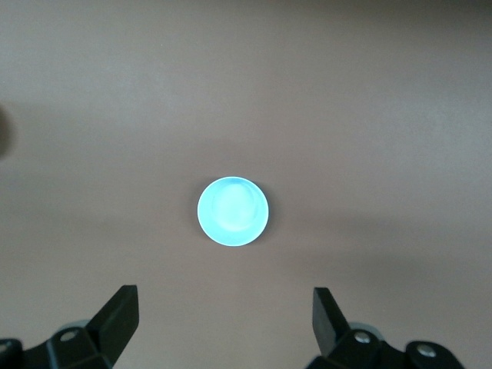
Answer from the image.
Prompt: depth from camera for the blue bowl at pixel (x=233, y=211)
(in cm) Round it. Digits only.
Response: 54

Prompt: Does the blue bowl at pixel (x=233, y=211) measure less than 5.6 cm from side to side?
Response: No.

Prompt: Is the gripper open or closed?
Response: It is open.

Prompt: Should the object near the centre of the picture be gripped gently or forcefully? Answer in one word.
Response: Gently

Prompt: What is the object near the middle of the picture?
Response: It looks like a small, round, light blue bowl.

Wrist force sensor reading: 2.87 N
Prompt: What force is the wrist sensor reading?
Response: 2.87 N

